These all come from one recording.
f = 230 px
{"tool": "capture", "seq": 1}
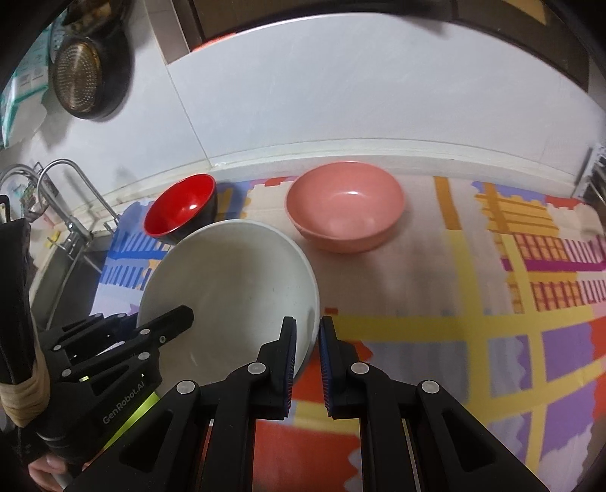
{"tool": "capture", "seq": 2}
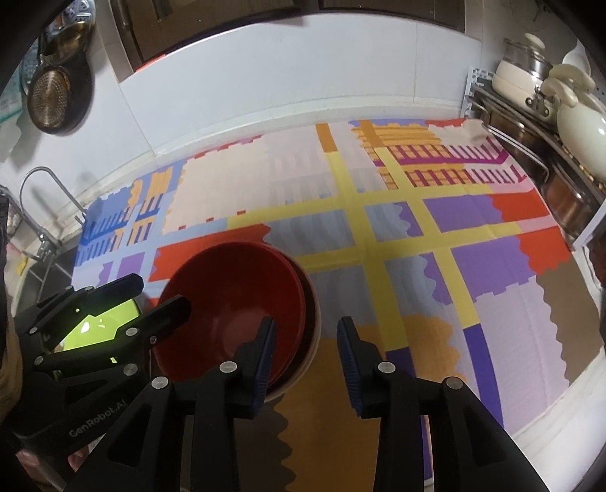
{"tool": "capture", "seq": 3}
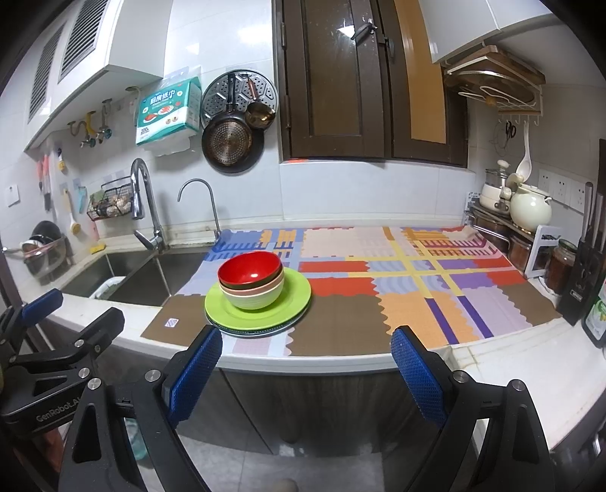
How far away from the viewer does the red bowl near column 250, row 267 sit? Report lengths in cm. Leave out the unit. 44.8
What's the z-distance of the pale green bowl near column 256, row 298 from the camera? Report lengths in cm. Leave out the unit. 38.0
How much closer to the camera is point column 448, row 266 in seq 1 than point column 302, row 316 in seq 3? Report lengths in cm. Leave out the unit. 20.1
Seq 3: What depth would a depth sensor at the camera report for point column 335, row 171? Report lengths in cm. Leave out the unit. 72.1
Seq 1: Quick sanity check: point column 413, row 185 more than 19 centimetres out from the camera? Yes.
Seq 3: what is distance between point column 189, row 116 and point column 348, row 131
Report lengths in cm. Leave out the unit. 52.2
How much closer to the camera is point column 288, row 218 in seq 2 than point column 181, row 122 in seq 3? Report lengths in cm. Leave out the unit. 25.5
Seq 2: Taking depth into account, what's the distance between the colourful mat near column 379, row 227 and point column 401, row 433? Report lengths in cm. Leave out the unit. 23.6
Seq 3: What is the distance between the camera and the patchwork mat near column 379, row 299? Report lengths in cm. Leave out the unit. 44.5
